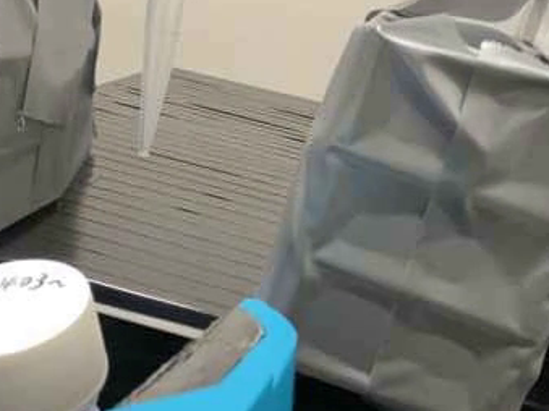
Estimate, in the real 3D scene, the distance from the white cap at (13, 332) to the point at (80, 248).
roughly 5.4 inches
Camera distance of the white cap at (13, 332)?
6.4 inches from the camera.
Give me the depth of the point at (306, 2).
Depth: 27.3 inches.
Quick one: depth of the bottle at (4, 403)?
It's about 6.4 inches away.
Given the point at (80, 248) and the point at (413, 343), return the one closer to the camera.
Should be the point at (413, 343).
